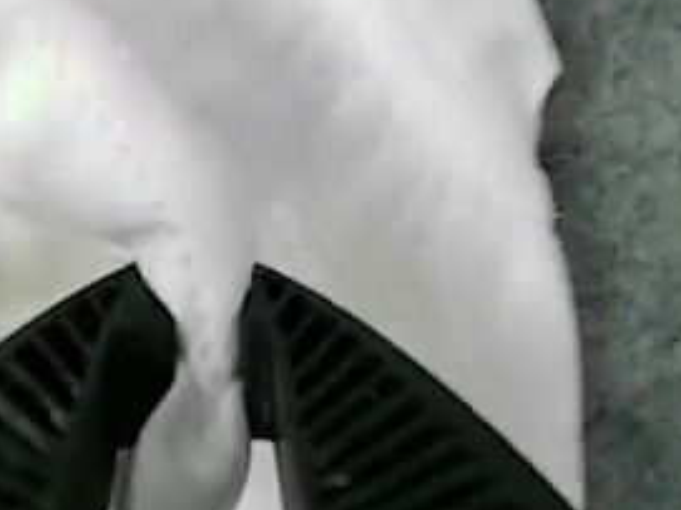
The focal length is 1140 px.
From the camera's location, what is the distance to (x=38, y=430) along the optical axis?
0.101 metres

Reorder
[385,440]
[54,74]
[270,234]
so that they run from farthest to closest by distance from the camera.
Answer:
[270,234]
[54,74]
[385,440]

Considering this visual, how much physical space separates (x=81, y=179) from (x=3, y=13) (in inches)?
0.91

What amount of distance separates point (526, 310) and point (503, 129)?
0.026 meters

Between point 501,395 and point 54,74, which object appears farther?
point 501,395

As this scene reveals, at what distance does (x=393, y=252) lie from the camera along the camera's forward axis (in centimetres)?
16.7

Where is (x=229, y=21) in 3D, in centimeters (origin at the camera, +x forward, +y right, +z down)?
(16.6, -1.6, -3.5)

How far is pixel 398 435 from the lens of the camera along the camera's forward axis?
0.103m

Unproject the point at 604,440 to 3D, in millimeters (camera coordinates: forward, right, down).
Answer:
(188, 41, 28)

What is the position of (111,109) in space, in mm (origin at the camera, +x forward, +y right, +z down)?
(137, -28, -18)

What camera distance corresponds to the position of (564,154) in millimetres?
188

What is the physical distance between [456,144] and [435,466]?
0.249ft

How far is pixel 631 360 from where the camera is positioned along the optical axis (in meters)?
0.189

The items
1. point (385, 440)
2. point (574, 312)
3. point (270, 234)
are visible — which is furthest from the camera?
point (574, 312)

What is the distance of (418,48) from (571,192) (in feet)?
0.126

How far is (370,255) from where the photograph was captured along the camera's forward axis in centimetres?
16.6

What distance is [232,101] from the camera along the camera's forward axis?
165mm

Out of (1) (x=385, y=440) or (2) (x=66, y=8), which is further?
(2) (x=66, y=8)

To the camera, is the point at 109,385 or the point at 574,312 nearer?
the point at 109,385

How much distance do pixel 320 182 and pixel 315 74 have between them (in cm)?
1.6

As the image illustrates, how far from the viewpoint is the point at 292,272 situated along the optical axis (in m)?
0.162

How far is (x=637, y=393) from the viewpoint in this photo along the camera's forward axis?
18.9 centimetres

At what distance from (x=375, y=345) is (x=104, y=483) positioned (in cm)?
3.0
